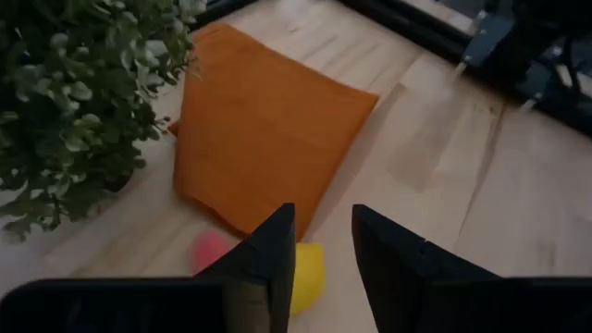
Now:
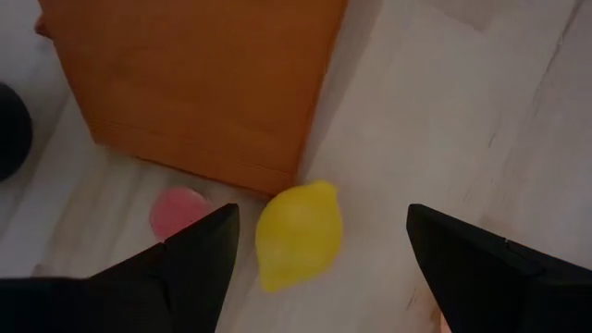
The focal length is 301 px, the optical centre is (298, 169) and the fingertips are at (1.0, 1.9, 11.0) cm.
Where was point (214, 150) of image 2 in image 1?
[246, 212]
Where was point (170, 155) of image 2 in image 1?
[218, 207]
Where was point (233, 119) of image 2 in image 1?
[263, 198]
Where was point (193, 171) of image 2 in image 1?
[228, 220]
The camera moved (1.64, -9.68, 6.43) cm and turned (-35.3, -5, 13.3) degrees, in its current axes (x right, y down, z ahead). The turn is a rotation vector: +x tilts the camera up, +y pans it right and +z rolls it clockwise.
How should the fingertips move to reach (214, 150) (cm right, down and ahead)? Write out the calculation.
Same point in image 1: (246, 212)
Lens distortion: small
With the camera's turn undone = (246, 212) rotated by (35.3, 5, -13.3) degrees = (258, 26)
Parallax in y = 26 − 150 = -124 px
Pixels from centre = 26 − 169 = -143 px
Depth = (focal length × move down − pixels from centre × move ahead) / parallax = (301 × (-9.68) − (-143) × 6.43) / (-124) = (-2913.68 − (-919.49)) / (-124) = -1994.19 / (-124) = 16.1 cm
Right of the camera = (x − centre x) × depth / focal length = (214 − 298) × 16.1 / 301 = -4.5 cm
Down from the camera = (y − centre y) × depth / focal length = (150 − 169) × 16.1 / 301 = -1.0 cm
Offset = (right, down, depth) − fingertips = (-4.5, -1.0, 16.1) − (1.0, 1.9, 11.0) = (-5.5, -2.9, 5.1) cm
Between the fingers? no
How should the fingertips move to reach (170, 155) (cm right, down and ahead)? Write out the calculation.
Same point in image 1: (218, 207)
Lens distortion: small
With the camera's turn undone = (218, 207) rotated by (35.3, 5, -13.3) degrees = (228, 29)
Parallax in y = 29 − 155 = -126 px
Pixels from centre = 29 − 169 = -140 px
Depth = (focal length × move down − pixels from centre × move ahead) / parallax = (301 × (-9.68) − (-140) × 6.43) / (-126) = (-2913.68 − (-900.2)) / (-126) = -2013.48 / (-126) = 16.0 cm
Right of the camera = (x − centre x) × depth / focal length = (170 − 298) × 16.0 / 301 = -6.8 cm
Down from the camera = (y − centre y) × depth / focal length = (155 − 169) × 16.0 / 301 = -0.7 cm
Offset = (right, down, depth) − fingertips = (-6.8, -0.7, 16.0) − (1.0, 1.9, 11.0) = (-7.8, -2.6, 5.0) cm
Between the fingers? no
